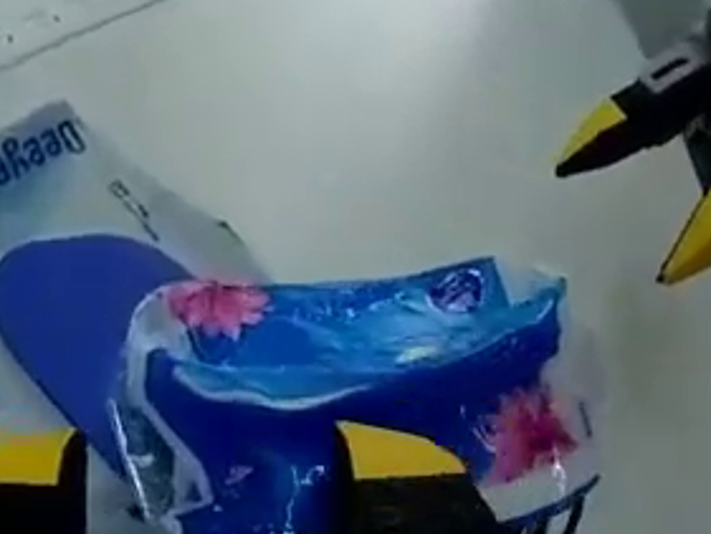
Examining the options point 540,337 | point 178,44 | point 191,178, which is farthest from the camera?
point 178,44

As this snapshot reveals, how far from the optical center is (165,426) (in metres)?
0.126

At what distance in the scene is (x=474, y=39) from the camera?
21.00 inches

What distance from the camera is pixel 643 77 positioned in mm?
248

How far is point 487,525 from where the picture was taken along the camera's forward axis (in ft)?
0.275

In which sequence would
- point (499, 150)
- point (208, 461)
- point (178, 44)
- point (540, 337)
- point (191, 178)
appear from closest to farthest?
point (208, 461) < point (540, 337) < point (191, 178) < point (178, 44) < point (499, 150)

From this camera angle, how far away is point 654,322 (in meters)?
0.342

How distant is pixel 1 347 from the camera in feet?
0.493

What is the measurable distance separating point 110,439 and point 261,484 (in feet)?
0.189

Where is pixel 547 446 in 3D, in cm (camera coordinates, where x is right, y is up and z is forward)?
(6.5, -5.8, 15.9)

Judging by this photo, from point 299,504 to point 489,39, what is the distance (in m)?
0.555

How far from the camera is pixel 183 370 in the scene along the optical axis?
0.129 meters

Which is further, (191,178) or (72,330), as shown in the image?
(191,178)

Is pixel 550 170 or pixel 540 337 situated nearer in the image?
pixel 540 337

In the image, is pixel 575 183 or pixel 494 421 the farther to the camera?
pixel 575 183

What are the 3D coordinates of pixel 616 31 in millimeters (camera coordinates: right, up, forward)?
(596, 461, 975)

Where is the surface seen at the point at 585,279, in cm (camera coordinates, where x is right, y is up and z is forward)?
(15.6, -1.2, 33.4)

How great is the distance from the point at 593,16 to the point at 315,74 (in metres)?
0.901

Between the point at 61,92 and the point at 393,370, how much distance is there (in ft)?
0.763

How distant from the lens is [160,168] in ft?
0.801

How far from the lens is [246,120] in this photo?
0.960 feet

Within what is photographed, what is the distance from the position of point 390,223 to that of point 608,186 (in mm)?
264
